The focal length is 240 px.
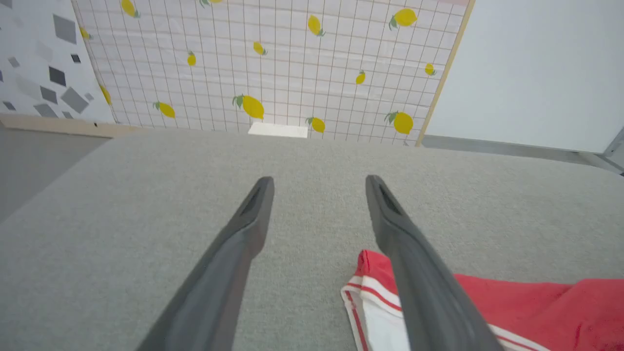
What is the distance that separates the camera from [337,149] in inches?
16.29

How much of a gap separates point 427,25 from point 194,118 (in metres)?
0.910

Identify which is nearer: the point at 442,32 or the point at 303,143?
the point at 303,143

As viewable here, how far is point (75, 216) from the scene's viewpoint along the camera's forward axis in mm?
253

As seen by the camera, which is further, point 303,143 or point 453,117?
point 453,117

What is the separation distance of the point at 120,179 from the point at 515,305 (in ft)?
1.509

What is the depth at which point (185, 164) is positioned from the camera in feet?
1.109

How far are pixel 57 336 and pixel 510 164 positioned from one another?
25.72 inches

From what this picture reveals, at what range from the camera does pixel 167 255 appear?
0.731 ft

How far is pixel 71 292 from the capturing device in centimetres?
18.9

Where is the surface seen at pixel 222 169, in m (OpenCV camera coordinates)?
(-0.126, 0.003, 0.334)

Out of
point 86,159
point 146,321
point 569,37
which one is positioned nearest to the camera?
point 146,321

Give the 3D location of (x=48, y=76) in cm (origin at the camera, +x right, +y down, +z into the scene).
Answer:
(-100.7, -34.7, 84.8)

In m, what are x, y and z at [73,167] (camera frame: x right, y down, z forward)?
(-0.349, 0.001, 0.333)

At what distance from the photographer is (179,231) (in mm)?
244

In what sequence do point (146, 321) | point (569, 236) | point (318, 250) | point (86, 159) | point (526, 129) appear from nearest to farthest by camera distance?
point (146, 321)
point (318, 250)
point (569, 236)
point (86, 159)
point (526, 129)

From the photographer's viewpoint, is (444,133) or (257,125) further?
(444,133)

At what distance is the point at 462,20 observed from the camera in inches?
29.11

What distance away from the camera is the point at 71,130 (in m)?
1.003

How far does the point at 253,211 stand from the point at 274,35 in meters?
0.825

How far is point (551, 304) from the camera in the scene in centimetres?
20.2

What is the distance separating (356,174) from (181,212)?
0.759ft

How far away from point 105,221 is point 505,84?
4.590 ft
